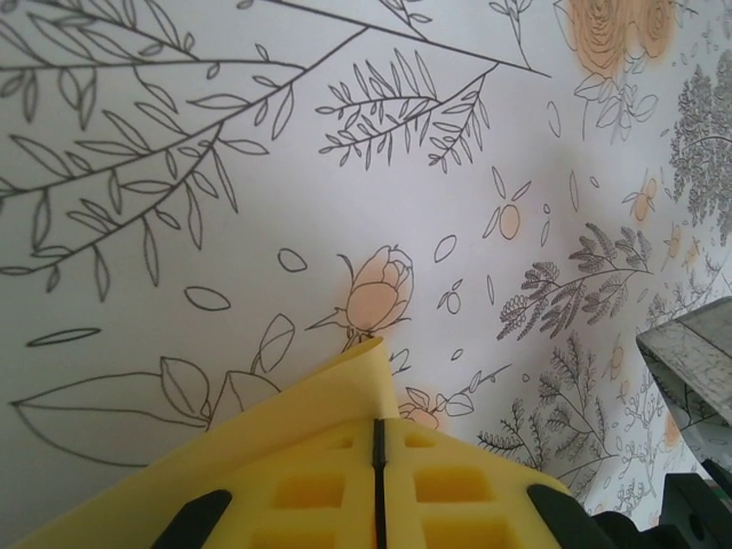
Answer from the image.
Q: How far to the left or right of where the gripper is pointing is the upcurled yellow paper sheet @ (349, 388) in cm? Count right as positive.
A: -0.6
